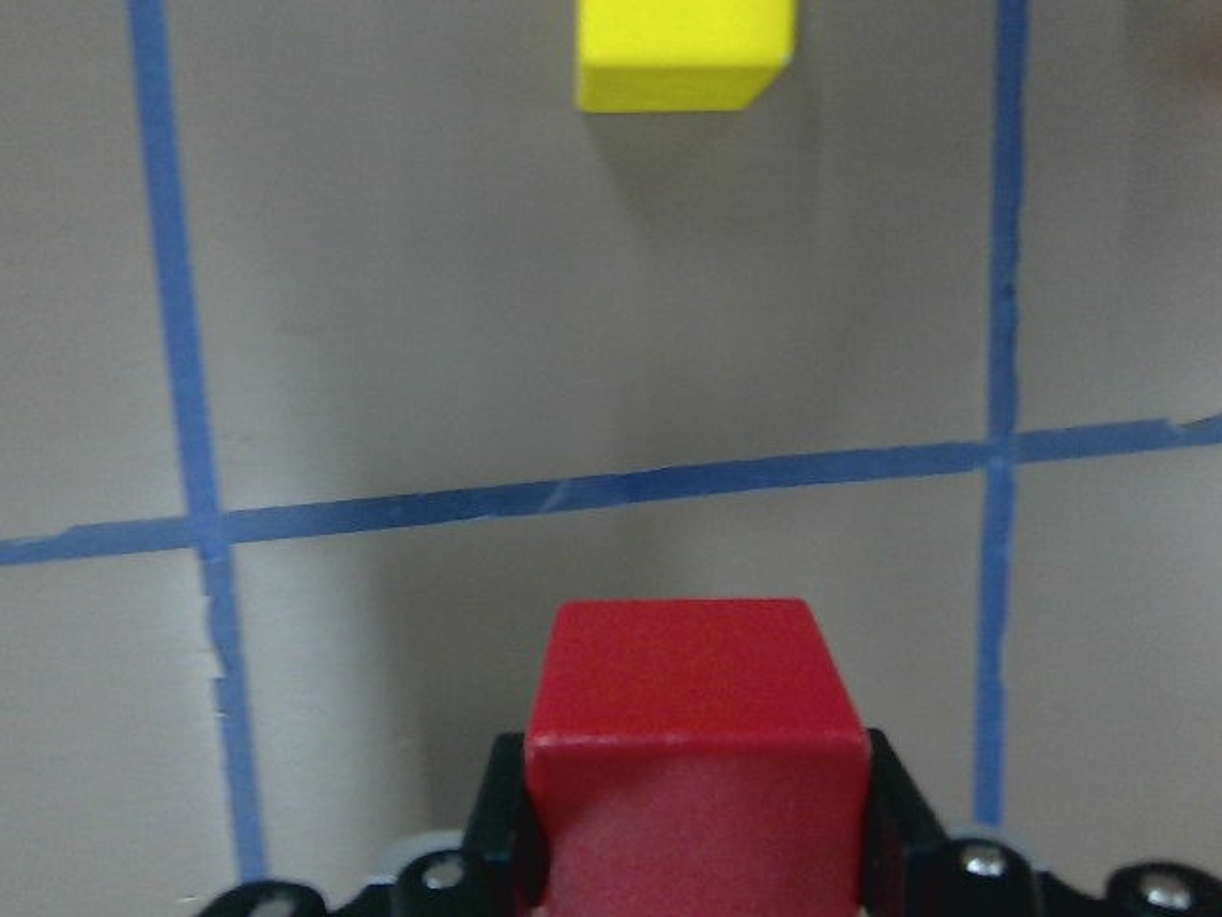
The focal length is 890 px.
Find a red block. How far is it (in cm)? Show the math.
Position in the image: (697, 749)
Endpoints: (527, 758), (867, 758)
Size in the image = 867 − 527 = 340 px
Real size ≈ 4.9 cm
Distance from the camera = focal length × real size / size in the image = 890 × 4.9 / 340 = 12.8 cm
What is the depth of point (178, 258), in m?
0.25
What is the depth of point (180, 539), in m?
0.26
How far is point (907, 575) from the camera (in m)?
0.28
